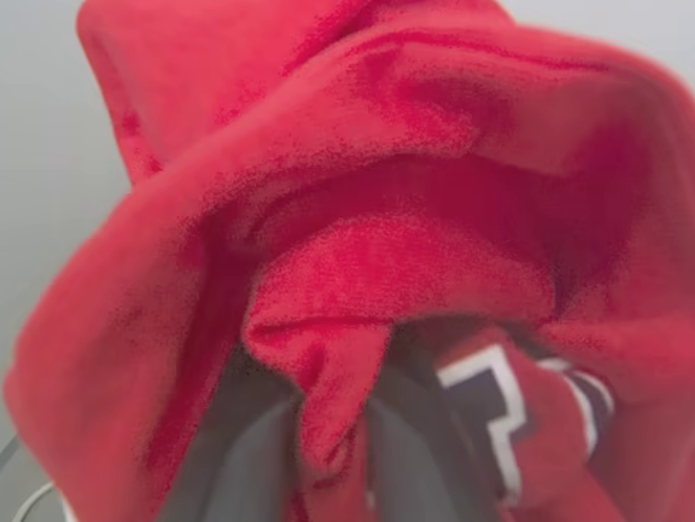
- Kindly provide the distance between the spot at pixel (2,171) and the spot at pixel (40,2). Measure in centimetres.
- approximately 14.1 centimetres
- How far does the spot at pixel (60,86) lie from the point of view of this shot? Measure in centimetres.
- approximately 59.0 centimetres
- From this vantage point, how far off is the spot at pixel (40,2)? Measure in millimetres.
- approximately 546 millimetres
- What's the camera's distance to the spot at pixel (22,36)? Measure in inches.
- approximately 21.3 inches
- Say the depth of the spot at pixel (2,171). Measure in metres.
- approximately 0.565 metres
